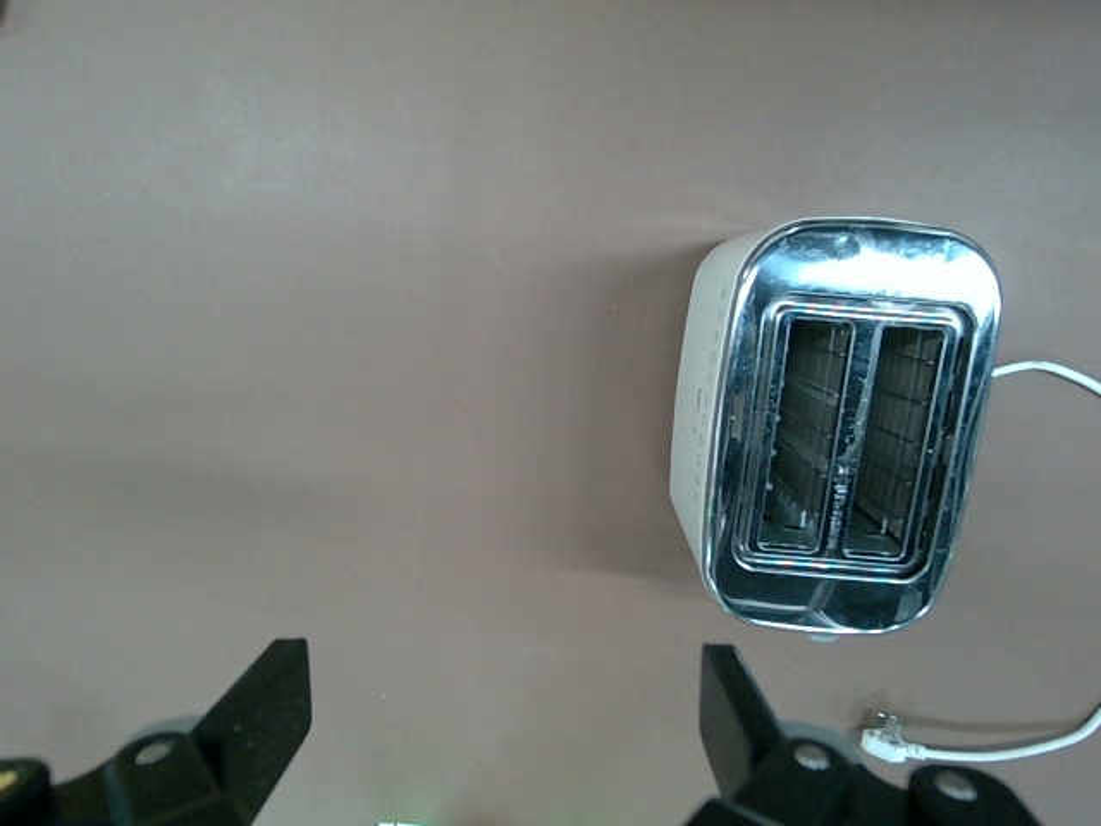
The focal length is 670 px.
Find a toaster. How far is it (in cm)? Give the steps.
Pixel: (843, 334)
Edge pixels: (796, 628), (858, 219)
Apparent size = √((858 - 796)² + (628 - 219)²) = 414 px
Actual size ≈ 24.3 cm
Distance from the camera = focal length · actual size / apparent size = 670 · 24.3 / 414 = 39.3 cm
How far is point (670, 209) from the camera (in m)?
0.540
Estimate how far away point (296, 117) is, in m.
0.534
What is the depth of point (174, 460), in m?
0.591
